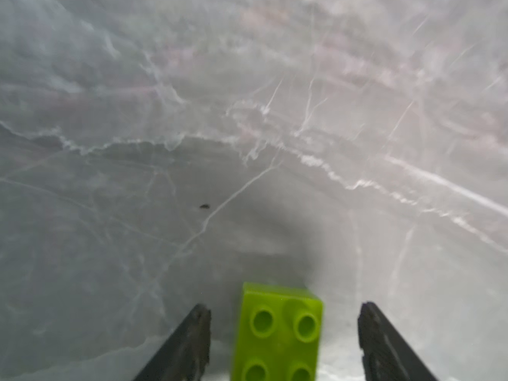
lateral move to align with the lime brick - Left: 3mm
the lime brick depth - 89mm
